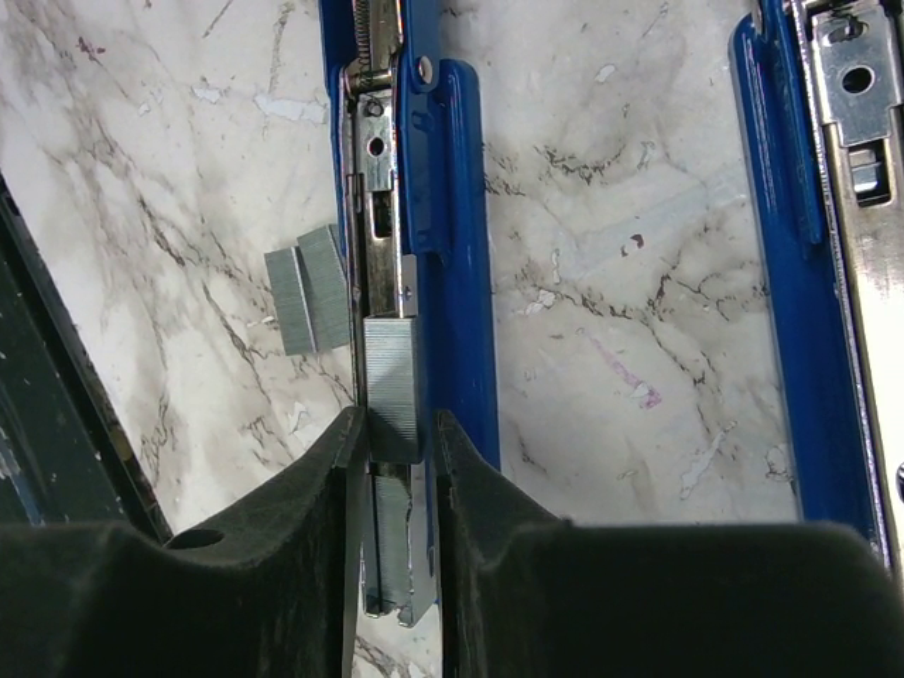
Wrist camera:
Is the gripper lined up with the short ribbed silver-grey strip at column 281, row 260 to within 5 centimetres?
Yes

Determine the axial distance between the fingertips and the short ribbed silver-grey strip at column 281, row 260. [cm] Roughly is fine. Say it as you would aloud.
Six centimetres

